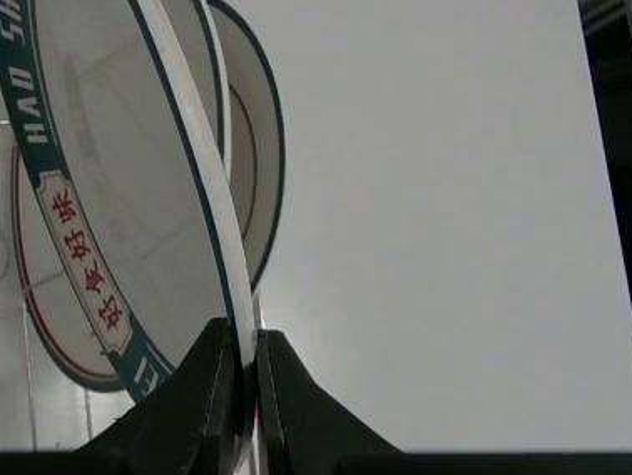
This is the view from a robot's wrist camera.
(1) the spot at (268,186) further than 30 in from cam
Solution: No
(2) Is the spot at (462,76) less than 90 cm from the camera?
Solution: Yes
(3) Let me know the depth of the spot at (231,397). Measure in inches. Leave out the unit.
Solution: 4.4
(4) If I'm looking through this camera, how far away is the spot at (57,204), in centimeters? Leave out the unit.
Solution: 22.6
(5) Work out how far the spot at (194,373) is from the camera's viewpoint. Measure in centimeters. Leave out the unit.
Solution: 10.8
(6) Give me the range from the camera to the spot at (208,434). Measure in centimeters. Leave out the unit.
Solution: 8.2
